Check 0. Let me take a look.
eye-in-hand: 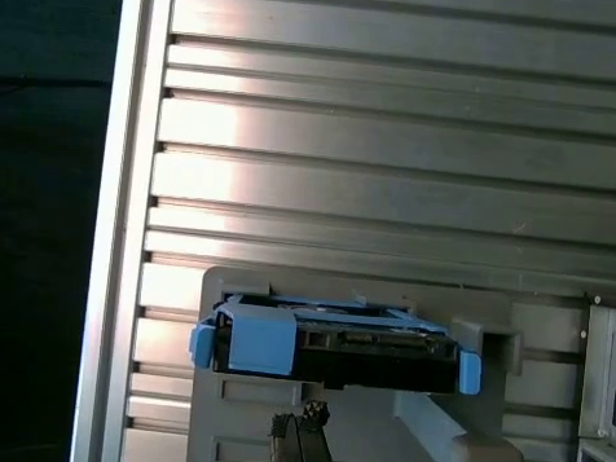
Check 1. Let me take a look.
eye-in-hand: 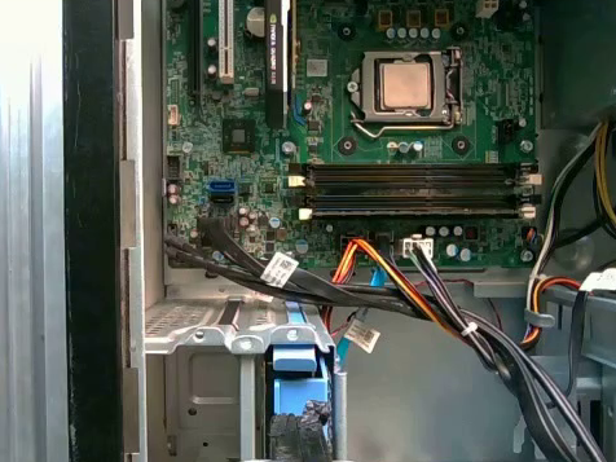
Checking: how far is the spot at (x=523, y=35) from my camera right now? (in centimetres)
34.9cm.
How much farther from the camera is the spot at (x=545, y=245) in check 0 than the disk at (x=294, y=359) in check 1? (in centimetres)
18.8cm.
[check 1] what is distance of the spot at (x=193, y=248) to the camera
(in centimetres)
29.7cm.
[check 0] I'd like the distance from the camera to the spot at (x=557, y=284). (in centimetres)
38.0cm.
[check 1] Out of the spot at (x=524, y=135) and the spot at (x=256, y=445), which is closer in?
The spot at (x=256, y=445).
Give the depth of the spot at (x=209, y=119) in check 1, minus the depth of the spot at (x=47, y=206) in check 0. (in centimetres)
-82.2cm.
